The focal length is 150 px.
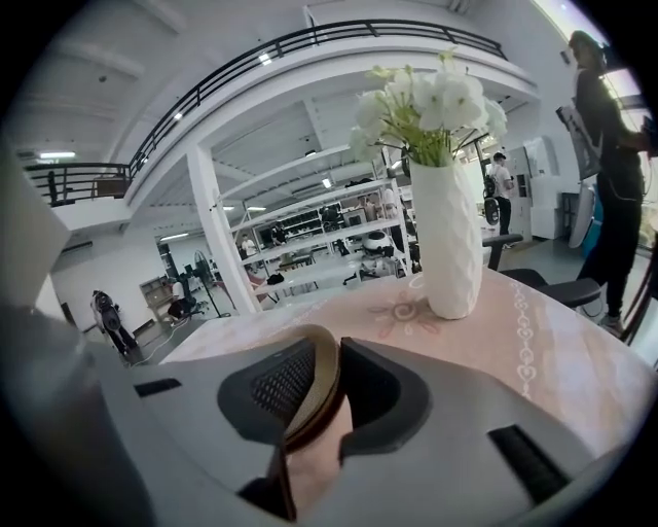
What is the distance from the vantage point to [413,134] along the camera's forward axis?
4.02 inches

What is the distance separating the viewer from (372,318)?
221mm

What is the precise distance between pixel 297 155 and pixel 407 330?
3.893 meters

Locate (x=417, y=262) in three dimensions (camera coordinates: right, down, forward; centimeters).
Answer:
(134.8, 3.7, 209.6)

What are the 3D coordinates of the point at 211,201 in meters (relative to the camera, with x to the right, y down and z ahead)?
(-1.398, -0.719, 1.560)

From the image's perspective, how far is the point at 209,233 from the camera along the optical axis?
1.621m

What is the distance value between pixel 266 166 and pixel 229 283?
2.844m

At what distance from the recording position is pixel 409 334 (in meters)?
0.166

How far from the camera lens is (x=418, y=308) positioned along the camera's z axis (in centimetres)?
20.4

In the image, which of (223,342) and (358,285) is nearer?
(223,342)

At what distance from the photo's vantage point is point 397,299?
24.7cm

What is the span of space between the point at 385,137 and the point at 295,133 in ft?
10.066

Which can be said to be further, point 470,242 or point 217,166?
point 217,166

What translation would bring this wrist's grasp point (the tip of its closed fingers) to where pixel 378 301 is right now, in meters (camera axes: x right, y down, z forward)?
(0.099, 0.018, 0.154)

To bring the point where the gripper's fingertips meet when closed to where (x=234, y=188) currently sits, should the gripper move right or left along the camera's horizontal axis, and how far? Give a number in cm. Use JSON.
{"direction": "left", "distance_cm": 105.3}

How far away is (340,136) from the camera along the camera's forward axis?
2.604 meters

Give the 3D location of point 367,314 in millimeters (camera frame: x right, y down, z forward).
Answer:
(65, 86, 235)

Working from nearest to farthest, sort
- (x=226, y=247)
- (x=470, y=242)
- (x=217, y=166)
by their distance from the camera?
(x=470, y=242)
(x=226, y=247)
(x=217, y=166)

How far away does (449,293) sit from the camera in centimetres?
15.0

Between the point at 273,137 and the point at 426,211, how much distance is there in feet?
10.184

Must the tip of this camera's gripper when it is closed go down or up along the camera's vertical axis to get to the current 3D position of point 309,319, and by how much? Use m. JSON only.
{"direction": "down", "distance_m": 0.053}

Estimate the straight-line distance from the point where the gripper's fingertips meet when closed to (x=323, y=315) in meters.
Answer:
0.170

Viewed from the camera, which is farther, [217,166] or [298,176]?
[217,166]

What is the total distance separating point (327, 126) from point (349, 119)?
389 mm

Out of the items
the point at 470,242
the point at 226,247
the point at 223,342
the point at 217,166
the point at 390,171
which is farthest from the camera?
the point at 217,166

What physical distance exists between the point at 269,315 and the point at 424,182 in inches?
14.16

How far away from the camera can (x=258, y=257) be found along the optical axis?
1.863 metres
